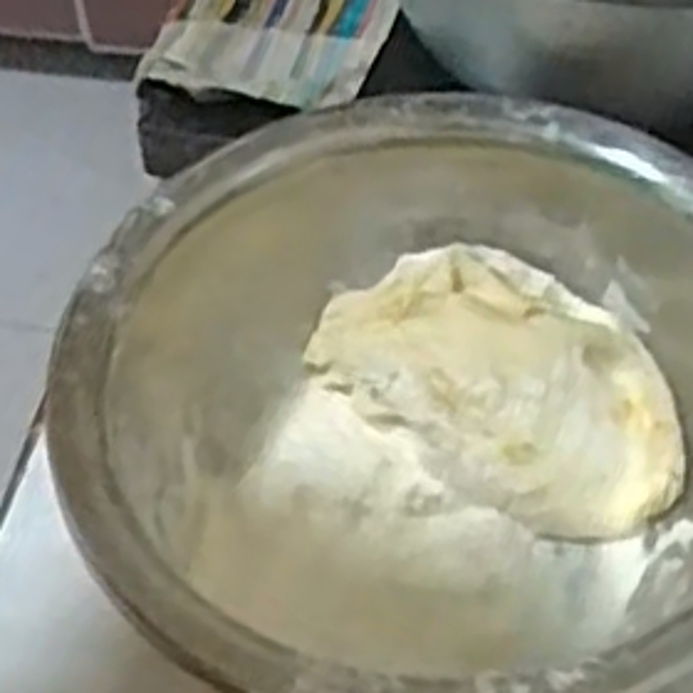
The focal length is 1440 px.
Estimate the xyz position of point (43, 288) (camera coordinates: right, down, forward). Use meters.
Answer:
(-0.367, -0.071, 1.756)

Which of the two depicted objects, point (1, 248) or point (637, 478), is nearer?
point (637, 478)

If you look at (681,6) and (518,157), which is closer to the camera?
(681,6)

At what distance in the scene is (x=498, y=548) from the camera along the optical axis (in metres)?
0.567

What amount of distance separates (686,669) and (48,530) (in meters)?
0.281

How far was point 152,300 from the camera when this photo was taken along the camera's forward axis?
567 millimetres

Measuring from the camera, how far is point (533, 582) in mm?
558

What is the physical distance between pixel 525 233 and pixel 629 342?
7.3 centimetres

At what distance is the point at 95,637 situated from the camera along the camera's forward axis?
0.571 m

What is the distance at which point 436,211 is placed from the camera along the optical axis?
629 mm

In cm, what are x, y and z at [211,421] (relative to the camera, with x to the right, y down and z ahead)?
(-5.5, 3.1, 59.0)

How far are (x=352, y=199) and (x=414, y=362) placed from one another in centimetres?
8.2

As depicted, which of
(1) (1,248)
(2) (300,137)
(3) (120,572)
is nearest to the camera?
(3) (120,572)

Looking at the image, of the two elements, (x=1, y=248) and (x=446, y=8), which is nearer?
(x=446, y=8)

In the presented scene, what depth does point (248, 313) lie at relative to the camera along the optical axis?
24.13 inches

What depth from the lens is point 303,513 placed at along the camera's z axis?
579 millimetres

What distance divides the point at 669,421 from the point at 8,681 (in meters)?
0.277

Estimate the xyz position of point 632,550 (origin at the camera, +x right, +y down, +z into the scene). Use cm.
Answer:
(11.4, 8.1, 56.9)

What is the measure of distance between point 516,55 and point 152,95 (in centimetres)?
17.4

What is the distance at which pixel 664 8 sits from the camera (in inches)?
21.07

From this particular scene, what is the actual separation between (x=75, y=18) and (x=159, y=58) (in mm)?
1097

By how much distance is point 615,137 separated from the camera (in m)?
0.572

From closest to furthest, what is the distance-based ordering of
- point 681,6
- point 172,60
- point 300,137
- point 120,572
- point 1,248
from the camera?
point 120,572 < point 681,6 < point 300,137 < point 172,60 < point 1,248
